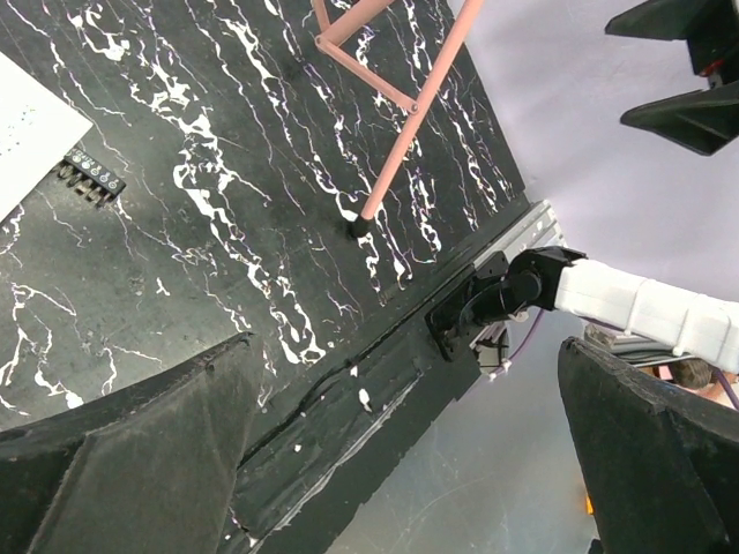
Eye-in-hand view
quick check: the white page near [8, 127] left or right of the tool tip Left.
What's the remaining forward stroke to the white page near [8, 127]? 8 inches.
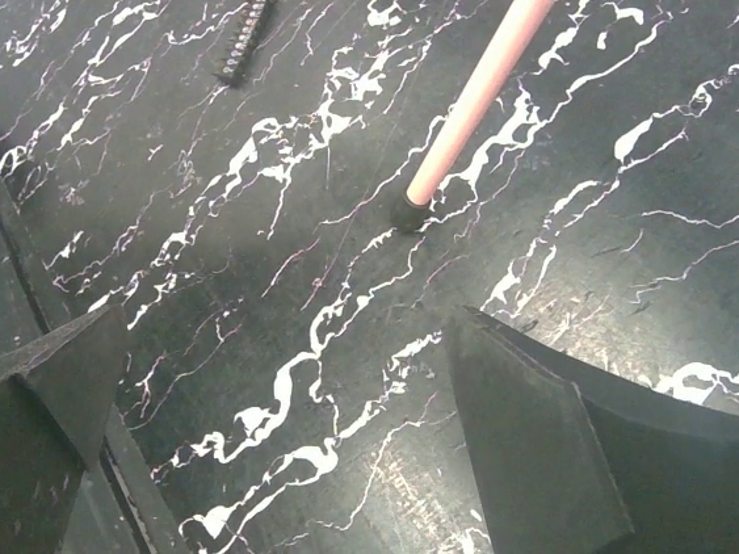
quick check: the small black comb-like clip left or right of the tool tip Left.
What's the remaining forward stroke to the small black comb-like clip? 13 inches.
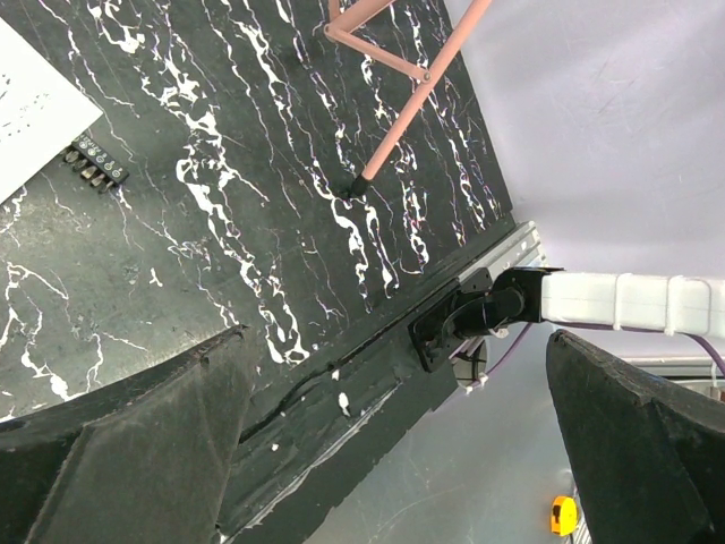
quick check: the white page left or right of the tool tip Left.
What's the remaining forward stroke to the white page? 8 inches.
